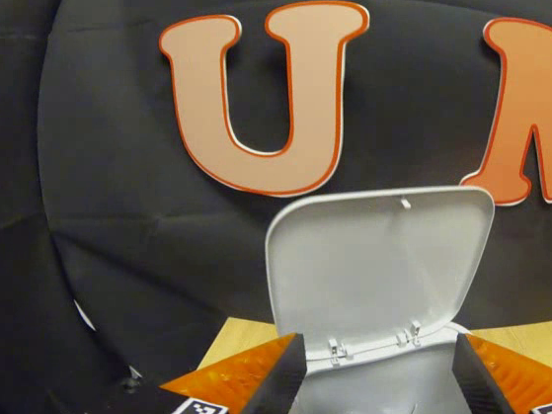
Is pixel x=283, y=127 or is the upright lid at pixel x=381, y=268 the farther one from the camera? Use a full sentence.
Checking pixel x=283, y=127 against the upright lid at pixel x=381, y=268, the farther from the camera turns out to be pixel x=283, y=127.
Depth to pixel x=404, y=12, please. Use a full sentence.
Pixel x=404, y=12 lies at roughly 31.0 centimeters from the camera.
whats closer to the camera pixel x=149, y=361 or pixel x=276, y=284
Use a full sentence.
Looking at pixel x=149, y=361 and pixel x=276, y=284, the camera sits closer to pixel x=276, y=284.
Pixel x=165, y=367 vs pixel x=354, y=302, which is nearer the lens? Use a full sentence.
Between pixel x=165, y=367 and pixel x=354, y=302, the one more in the foreground is pixel x=354, y=302.
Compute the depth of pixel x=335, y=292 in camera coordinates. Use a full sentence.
From the lens, pixel x=335, y=292 is about 25.6 centimeters away.
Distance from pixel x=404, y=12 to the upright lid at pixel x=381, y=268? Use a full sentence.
Going straight from the upright lid at pixel x=381, y=268 to pixel x=404, y=12 covers 35.9 centimeters.
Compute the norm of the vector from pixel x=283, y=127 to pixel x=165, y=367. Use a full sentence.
The straight-line distance between pixel x=283, y=127 and pixel x=165, y=367 is 82.4 centimeters.
